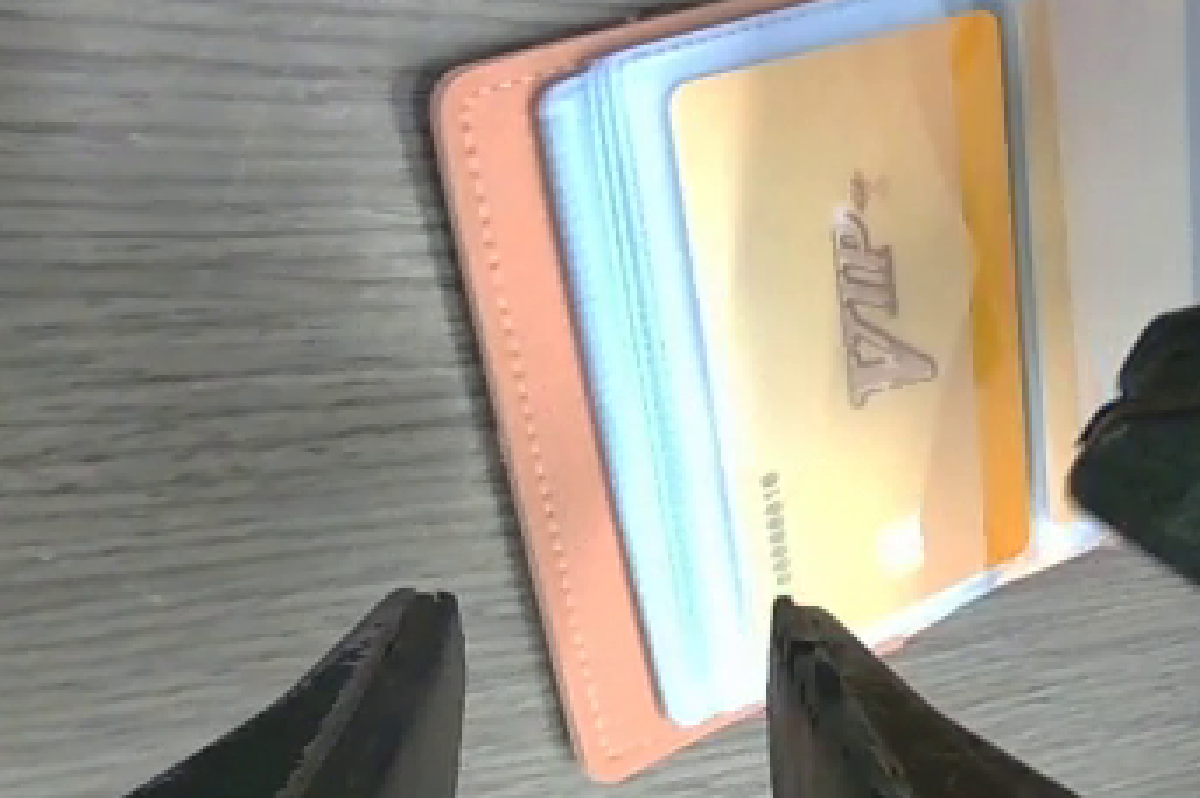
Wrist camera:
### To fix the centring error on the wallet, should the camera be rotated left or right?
right

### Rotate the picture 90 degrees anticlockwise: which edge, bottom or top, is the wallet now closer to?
top

